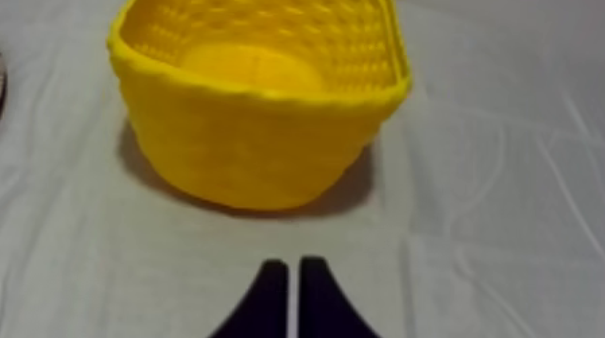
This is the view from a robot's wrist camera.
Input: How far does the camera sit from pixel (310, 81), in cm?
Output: 45.5
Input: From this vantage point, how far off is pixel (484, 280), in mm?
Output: 340
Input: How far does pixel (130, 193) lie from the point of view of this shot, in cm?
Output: 33.2
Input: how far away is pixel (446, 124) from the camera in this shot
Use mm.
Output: 456
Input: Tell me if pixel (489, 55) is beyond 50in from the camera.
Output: No
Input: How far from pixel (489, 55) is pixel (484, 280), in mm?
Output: 327
